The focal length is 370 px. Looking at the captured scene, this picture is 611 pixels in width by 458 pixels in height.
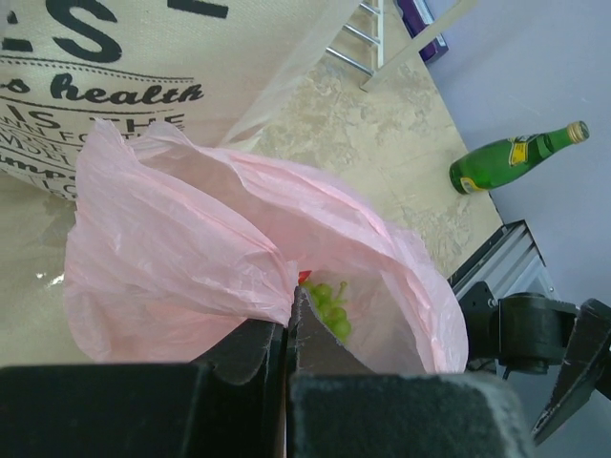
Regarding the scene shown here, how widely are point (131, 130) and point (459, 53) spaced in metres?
0.651

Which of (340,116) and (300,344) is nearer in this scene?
(300,344)

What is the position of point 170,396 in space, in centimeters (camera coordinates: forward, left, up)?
(3.2, 1.2, -1.4)

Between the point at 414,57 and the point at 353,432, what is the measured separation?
2.311 feet

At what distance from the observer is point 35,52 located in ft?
0.388

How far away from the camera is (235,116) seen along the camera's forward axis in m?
0.201

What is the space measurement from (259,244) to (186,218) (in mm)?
23

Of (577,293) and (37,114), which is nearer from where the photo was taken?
(37,114)

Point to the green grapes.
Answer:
(328, 307)

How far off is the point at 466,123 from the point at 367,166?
302 mm

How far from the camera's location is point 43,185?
0.251 metres

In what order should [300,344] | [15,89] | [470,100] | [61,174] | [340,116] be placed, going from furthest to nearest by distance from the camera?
[470,100] → [340,116] → [61,174] → [15,89] → [300,344]

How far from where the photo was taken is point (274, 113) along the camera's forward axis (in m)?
0.308

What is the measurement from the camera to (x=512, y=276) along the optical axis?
0.634 meters

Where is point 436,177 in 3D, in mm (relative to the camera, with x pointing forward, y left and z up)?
(591, -199, 86)

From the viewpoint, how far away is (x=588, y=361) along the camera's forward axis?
9.86 inches

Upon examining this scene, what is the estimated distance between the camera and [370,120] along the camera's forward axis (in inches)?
21.12

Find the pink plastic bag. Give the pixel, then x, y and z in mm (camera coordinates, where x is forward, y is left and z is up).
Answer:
[191, 258], at (110, 35, -8)

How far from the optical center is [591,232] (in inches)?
24.40
